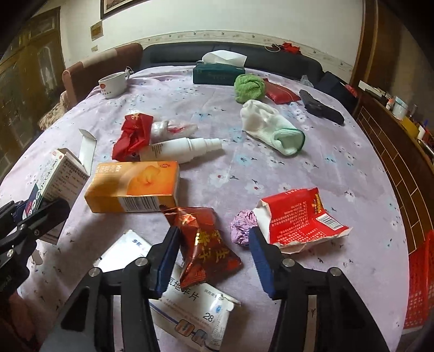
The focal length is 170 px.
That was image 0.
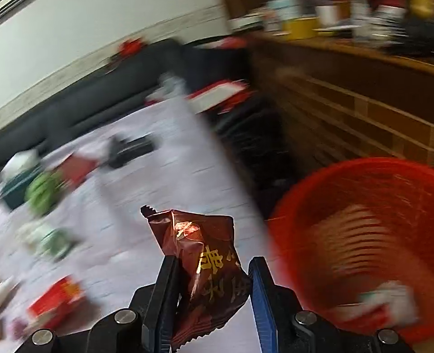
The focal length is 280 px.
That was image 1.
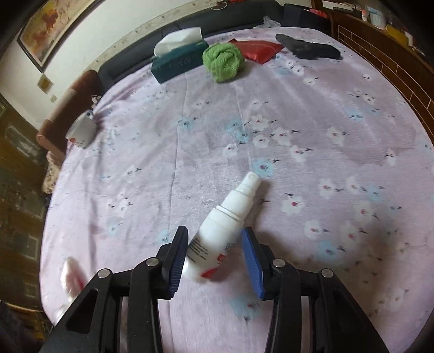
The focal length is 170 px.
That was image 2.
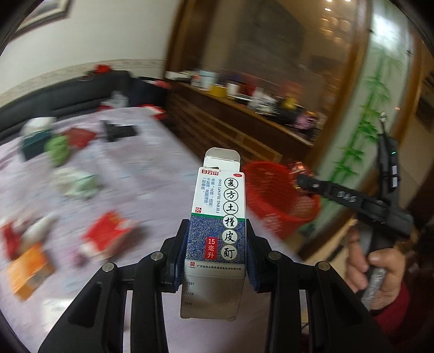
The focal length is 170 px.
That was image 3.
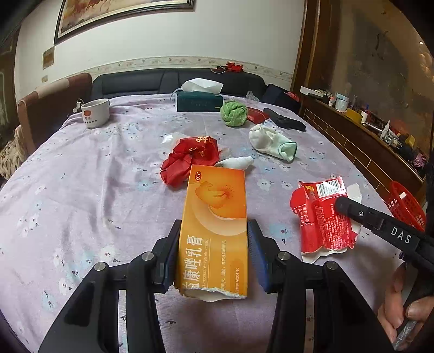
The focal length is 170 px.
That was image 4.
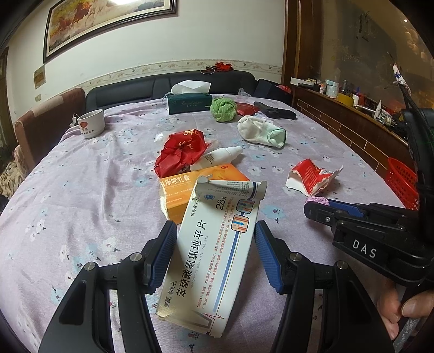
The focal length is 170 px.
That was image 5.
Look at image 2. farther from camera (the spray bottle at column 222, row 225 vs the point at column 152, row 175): point at column 152, row 175
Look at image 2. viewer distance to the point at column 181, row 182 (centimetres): 18.2
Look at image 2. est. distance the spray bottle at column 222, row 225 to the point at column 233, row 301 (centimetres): 7.0
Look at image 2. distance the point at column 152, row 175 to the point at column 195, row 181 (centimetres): 6.4
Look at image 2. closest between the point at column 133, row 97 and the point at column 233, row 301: point at column 233, row 301
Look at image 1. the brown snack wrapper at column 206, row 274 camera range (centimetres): 9.7
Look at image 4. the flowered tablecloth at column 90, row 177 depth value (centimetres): 20.5
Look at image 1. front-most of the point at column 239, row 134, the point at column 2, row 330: point at column 2, row 330
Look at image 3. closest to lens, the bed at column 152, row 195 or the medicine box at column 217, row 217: medicine box
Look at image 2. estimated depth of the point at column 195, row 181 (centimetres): 17.6
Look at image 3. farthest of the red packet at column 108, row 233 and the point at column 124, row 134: point at column 124, row 134
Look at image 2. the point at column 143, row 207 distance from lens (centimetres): 18.5
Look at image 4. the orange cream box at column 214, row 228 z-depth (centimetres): 10.7
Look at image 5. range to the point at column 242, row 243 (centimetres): 10.8
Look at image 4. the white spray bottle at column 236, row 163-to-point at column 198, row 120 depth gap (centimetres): 18.9
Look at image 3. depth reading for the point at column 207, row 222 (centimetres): 9.8
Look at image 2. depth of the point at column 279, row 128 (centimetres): 17.1
